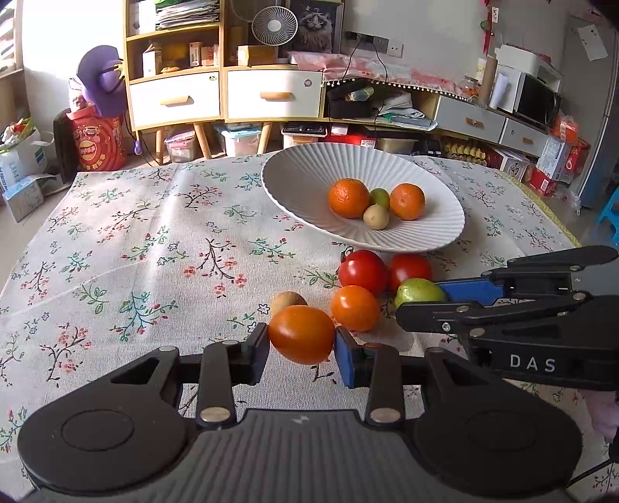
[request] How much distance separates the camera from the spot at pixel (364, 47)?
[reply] 101.2 cm, roughly.
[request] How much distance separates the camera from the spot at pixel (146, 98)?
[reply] 83.4 cm, roughly.
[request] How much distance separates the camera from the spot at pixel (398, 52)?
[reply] 107.0 cm, roughly.
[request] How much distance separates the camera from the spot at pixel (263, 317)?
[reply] 19.9 cm, roughly.
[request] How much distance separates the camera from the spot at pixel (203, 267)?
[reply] 22.6 cm, roughly.
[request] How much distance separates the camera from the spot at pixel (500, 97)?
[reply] 101.0 cm, roughly.
